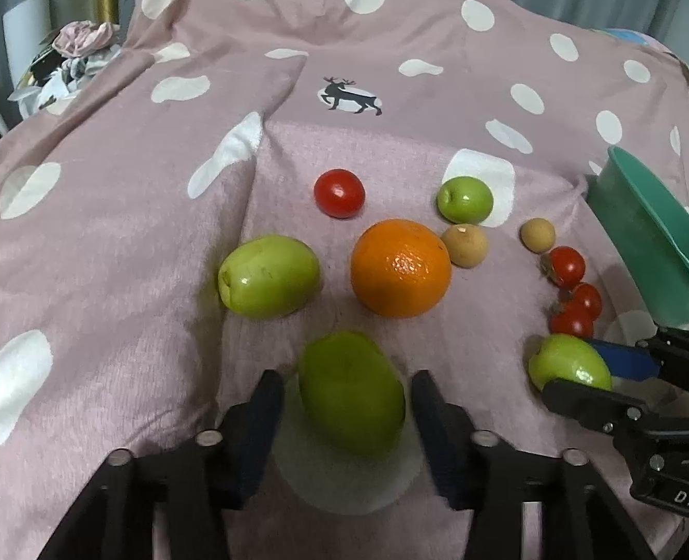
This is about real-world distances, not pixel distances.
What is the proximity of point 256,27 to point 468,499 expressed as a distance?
0.581 m

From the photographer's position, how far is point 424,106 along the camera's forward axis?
1.050 feet

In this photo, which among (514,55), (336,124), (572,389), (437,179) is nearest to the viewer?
(572,389)

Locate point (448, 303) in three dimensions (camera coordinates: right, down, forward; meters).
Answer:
(0.057, 0.012, 0.168)

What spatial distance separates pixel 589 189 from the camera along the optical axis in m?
0.239

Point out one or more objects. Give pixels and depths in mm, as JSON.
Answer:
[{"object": "green fruit", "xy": [352, 390], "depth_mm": 99}, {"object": "cloth", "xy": [117, 252], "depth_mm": 149}]

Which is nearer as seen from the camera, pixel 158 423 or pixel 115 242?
pixel 158 423

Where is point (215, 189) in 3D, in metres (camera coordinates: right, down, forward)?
(-0.063, -0.045, 0.145)

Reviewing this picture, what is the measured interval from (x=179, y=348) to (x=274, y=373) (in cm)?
3.5

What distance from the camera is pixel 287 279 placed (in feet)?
0.418

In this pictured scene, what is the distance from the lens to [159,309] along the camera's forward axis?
10.6 centimetres

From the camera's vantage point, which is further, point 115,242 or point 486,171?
point 486,171

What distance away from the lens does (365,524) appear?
0.313 feet

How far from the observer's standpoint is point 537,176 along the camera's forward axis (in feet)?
0.747

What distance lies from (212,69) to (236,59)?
5.2 centimetres

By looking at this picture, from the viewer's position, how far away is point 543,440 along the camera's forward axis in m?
0.125

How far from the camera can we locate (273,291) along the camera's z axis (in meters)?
0.124

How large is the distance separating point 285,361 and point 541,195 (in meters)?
0.237
